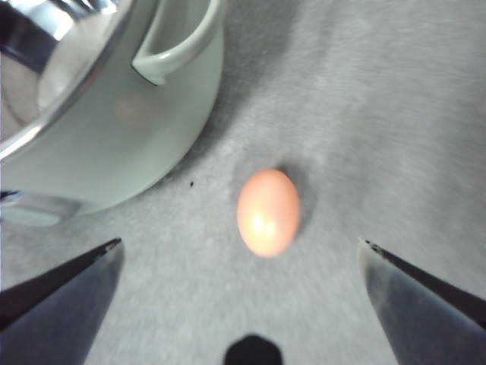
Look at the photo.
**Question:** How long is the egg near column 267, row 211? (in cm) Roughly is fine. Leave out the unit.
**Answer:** 6

